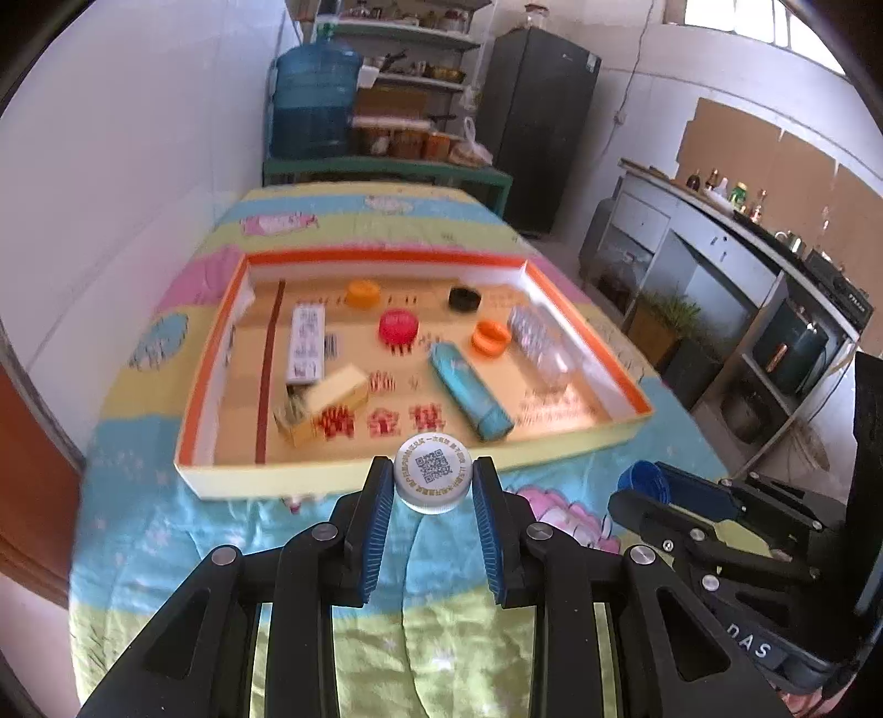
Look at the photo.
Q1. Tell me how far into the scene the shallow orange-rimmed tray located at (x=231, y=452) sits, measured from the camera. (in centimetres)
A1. Depth: 16.8 centimetres.

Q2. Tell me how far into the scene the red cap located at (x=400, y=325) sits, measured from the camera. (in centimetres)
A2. Depth: 25.1 centimetres.

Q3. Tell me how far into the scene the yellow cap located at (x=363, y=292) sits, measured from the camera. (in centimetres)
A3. Depth: 28.2 centimetres.

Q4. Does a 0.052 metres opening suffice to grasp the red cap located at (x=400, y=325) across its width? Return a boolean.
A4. true

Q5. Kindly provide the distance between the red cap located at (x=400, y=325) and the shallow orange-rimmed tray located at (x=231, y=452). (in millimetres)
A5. Roughly 148 millimetres.

